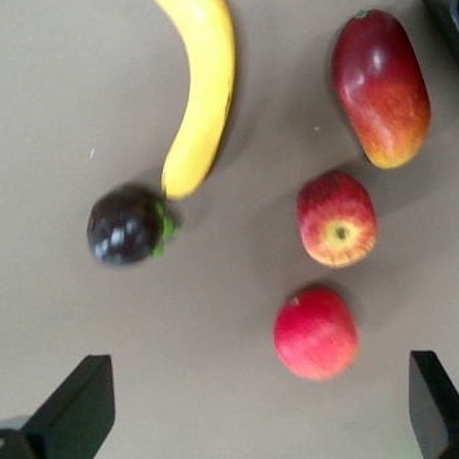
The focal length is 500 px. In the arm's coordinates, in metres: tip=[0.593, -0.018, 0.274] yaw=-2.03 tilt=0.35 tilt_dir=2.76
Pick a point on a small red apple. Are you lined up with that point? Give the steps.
Small red apple: pixel (316, 336)
Going straight down, the gripper lands at: (272, 109)
Error right in the image ≈ 0.032 m
Error up in the image ≈ -0.187 m
Image right, in the arm's axes = (cos(yaw), sin(yaw)) = (cos(-2.03), sin(-2.03)) = (-0.443, -0.896)
Image up, in the arm's axes = (-sin(yaw), cos(yaw)) = (0.896, -0.443)
Move = error right × image right + error up × image up = 0.032 × (-0.443, -0.896) + (-0.187) × (0.896, -0.443) = (-0.182, 0.054) m
Goal = tip + move = (0.593, -0.018) + (-0.182, 0.054) = (0.411, 0.036) m
Length of the move = √((-0.182)² + 0.054²) = 0.190 m
Lined up (within 0.02 m)? 0.190 ≥ 0.02, so no
